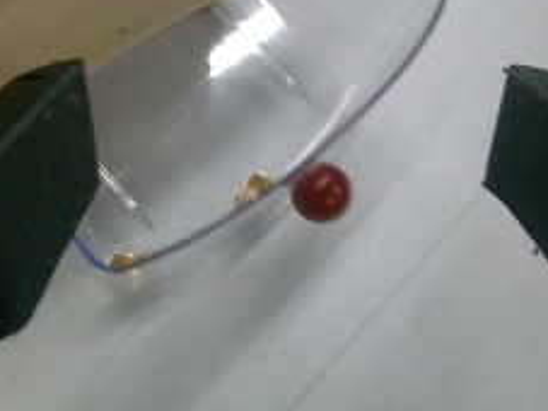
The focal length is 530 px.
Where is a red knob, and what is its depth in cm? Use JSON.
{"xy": [322, 192], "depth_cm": 14.5}
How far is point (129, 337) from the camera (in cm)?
16.5
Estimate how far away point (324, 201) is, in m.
0.146
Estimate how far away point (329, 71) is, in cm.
22.2
